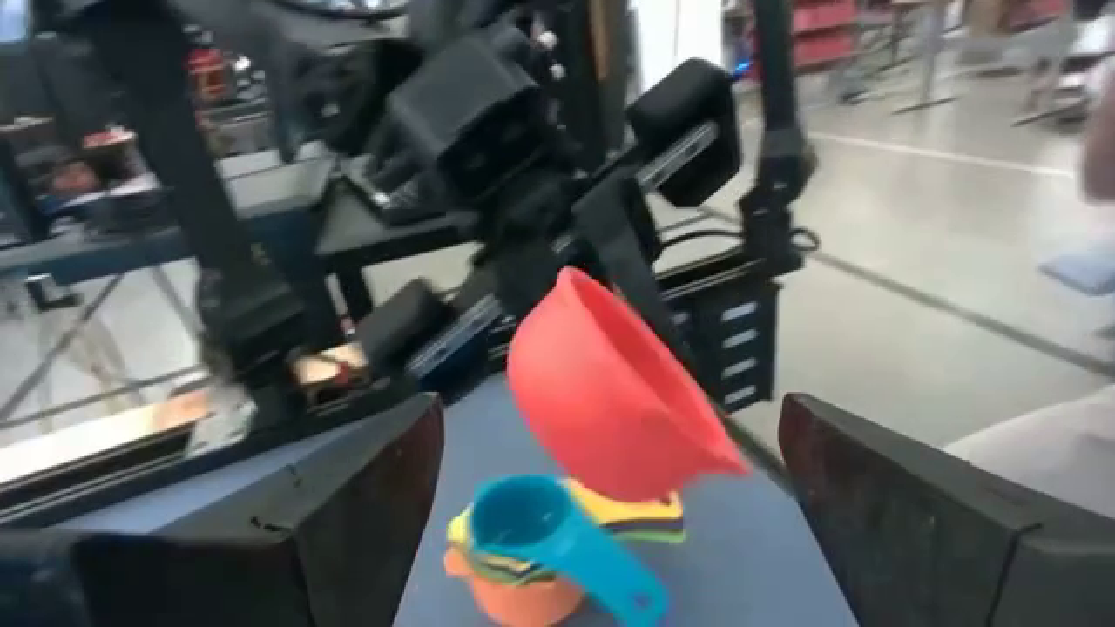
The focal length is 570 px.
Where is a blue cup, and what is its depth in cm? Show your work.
Location: (532, 525)
Edge pixels: (476, 494), (665, 590)
Size in pixels = sqrt((665 - 476)^2 + (590 - 494)^2) = 212 px
Actual size: about 12.8 cm
Distance = focal length * actual size / size in pixels = 570 * 12.8 / 212 = 34.4 cm
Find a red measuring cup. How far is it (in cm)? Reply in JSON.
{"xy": [617, 411], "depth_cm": 12.5}
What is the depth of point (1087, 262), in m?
0.791
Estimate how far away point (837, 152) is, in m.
3.990
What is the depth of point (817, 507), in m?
0.093
